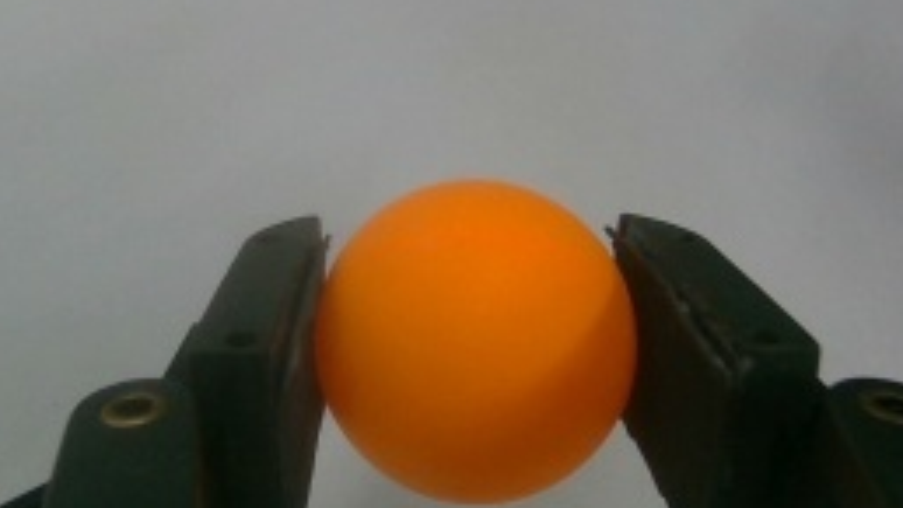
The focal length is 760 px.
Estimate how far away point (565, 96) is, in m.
0.25
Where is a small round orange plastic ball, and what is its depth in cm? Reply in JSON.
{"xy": [474, 338], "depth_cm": 6.8}
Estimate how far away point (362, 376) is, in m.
0.07
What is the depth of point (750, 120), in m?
0.26
